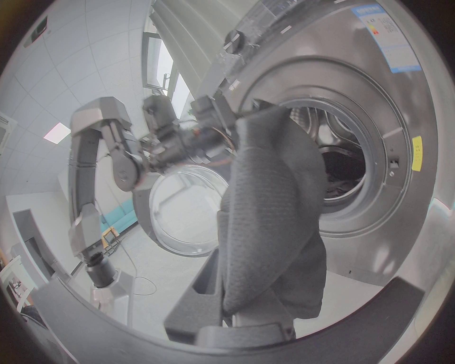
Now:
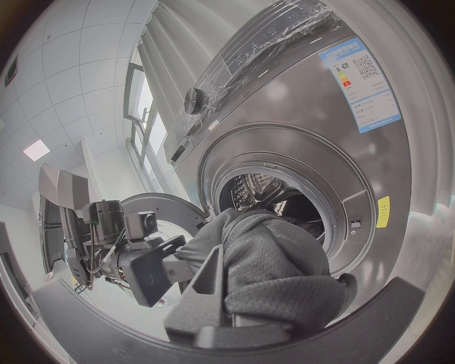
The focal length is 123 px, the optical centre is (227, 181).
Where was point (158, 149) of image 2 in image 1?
[180, 114]
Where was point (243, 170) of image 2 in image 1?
[288, 105]
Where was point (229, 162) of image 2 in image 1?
[271, 98]
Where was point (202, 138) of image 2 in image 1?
[242, 77]
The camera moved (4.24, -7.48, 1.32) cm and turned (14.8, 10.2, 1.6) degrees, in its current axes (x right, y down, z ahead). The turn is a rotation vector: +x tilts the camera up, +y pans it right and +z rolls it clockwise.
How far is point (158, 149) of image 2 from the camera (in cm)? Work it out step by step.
Same point in image 1: (180, 114)
Lens distortion: too large to triangulate
Estimated depth ≈ 216.7 cm
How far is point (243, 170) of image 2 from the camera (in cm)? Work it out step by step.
Same point in image 1: (288, 105)
Lens distortion: too large to triangulate
Estimated depth ≈ 24.6 cm
